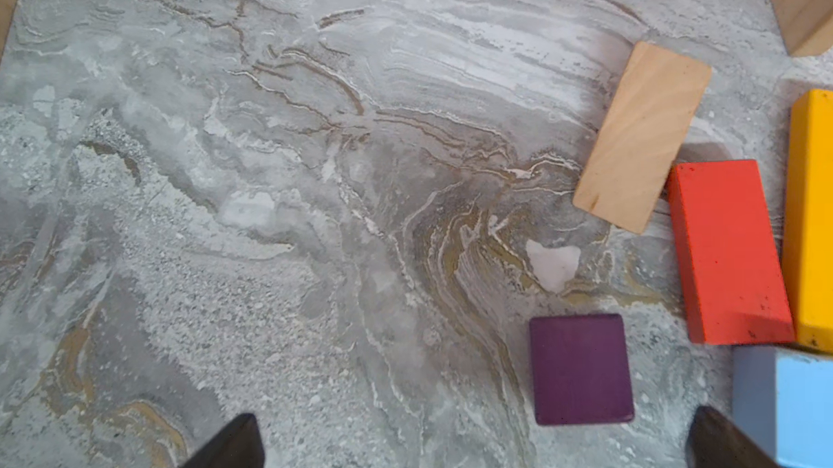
**Would a rightward swipe starting at the purple brick at x=580, y=352, as seen by the camera, head toward the cube at x=809, y=403?
A) yes
B) no**
A

**With the photo rotated by two full turns, is the purple brick at x=580, y=352 to the right or left of the cube at x=809, y=403?
A) right
B) left**
B

